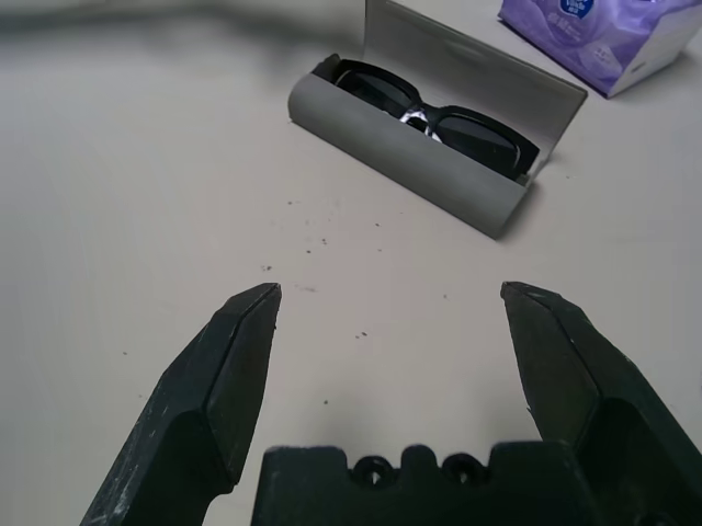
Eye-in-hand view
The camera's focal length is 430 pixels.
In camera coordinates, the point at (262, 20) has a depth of 33.1 centimetres.
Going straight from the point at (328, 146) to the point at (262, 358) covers 18.6 centimetres.
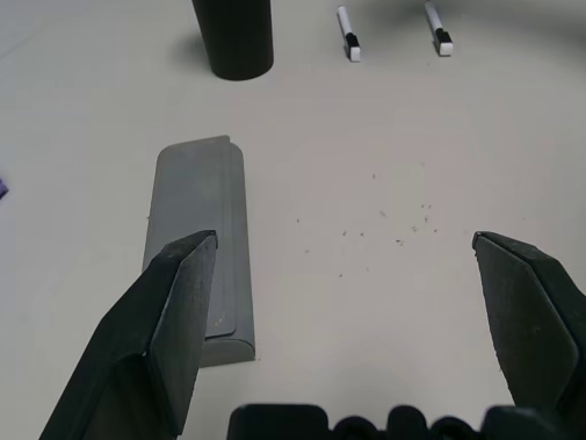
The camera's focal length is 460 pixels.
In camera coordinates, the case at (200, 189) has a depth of 28.2 centimetres.
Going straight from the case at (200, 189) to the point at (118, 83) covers 21.2 centimetres.
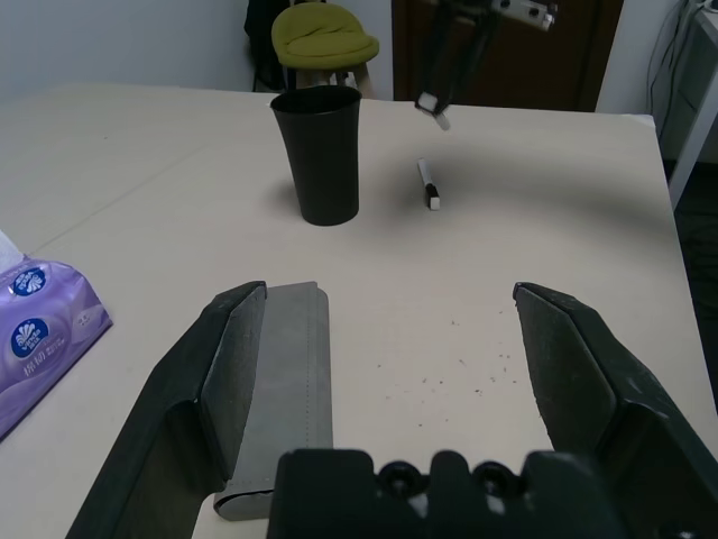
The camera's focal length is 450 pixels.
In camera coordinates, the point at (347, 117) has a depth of 37.2 centimetres.
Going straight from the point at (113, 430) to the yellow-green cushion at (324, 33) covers 179.1 centimetres.
